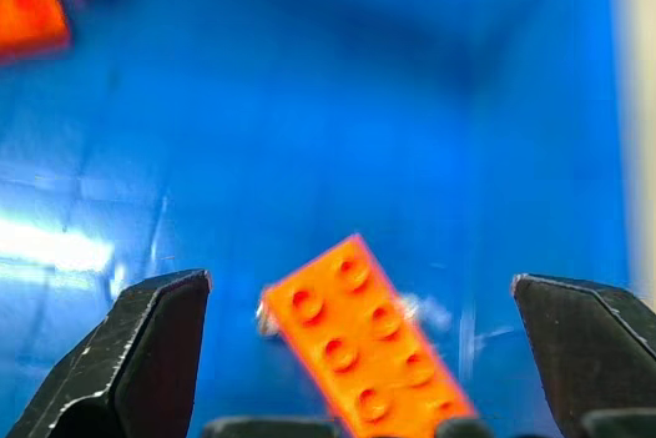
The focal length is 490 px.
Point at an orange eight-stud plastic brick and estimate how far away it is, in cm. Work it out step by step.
Pixel: (382, 378)
Edges: (322, 389), (416, 327)
Size in pixels = sqrt((416 - 322)**2 + (389 - 327)**2) = 113 px
True size ~ 3.1 cm
Distance from the camera = focal length * true size / size in pixels = 490 * 3.1 / 113 = 13.4 cm
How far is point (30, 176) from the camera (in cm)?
14.3
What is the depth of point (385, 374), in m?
0.13
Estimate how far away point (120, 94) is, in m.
0.16
